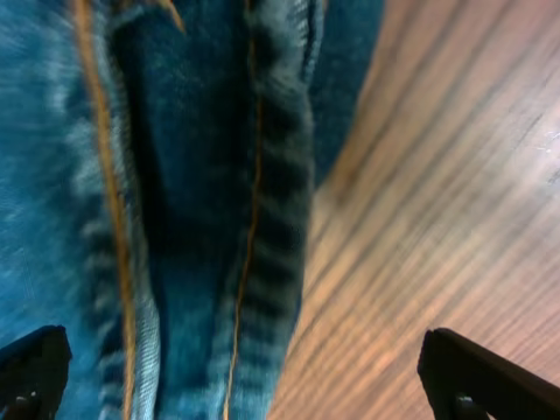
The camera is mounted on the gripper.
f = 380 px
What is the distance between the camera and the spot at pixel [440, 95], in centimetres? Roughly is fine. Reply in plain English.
The spot at pixel [440, 95] has a depth from the camera of 11cm.
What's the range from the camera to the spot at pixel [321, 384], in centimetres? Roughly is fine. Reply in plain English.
Along the camera's viewing axis, the spot at pixel [321, 384] is 19cm out.
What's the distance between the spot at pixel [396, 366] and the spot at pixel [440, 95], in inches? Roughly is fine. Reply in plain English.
Taking depth into account, the spot at pixel [396, 366] and the spot at pixel [440, 95] are 5in apart.
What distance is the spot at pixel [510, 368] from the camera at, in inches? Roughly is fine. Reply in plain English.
Relative to the camera, the spot at pixel [510, 368] sits at a depth of 3in.
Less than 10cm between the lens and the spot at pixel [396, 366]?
no
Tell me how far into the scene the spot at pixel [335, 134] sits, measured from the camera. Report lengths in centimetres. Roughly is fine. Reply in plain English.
The spot at pixel [335, 134] sits 12cm from the camera.
